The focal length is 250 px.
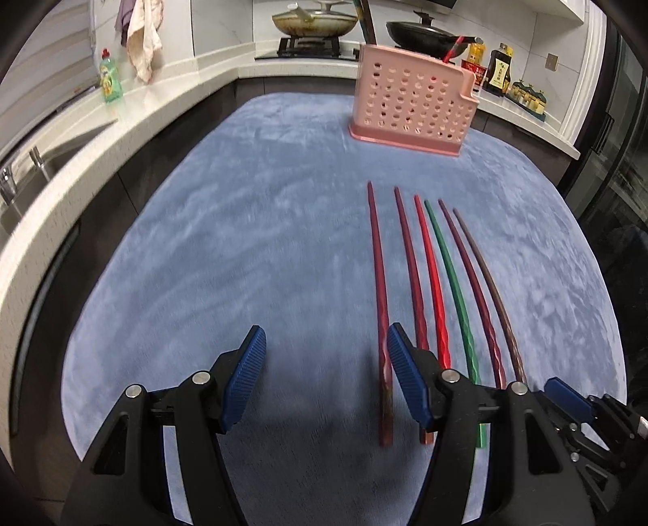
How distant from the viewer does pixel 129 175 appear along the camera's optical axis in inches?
11.34

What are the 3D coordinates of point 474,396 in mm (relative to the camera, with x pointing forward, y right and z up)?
(60, 48, -43)

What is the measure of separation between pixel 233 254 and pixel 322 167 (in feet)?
0.49

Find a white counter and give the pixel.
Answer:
(81, 153)

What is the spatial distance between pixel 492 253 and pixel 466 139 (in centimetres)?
31.9

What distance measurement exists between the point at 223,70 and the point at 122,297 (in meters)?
0.65

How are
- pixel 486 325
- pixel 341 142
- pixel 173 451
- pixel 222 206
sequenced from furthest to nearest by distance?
1. pixel 341 142
2. pixel 222 206
3. pixel 486 325
4. pixel 173 451

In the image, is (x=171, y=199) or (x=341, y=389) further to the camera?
(x=171, y=199)

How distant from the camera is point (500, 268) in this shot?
20.6 cm

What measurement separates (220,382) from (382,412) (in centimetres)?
10.4

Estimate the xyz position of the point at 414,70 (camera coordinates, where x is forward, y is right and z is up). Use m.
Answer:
(0.230, 0.114, 0.243)

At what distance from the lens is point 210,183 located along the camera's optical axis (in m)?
0.25

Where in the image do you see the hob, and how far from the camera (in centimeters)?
[308,49], 65.7 centimeters

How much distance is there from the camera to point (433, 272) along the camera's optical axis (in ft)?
0.63

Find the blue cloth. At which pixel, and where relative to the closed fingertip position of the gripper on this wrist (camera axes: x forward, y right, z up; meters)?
[242,242], offset (0.068, -0.068, 0.051)

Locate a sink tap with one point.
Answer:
(7, 194)

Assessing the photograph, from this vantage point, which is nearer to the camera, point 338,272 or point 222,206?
point 338,272

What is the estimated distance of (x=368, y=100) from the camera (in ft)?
0.91

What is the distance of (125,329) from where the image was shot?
0.467 ft

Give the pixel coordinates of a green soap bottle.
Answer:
(110, 81)

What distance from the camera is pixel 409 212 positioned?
0.24 meters

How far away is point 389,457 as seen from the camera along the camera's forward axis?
0.369ft
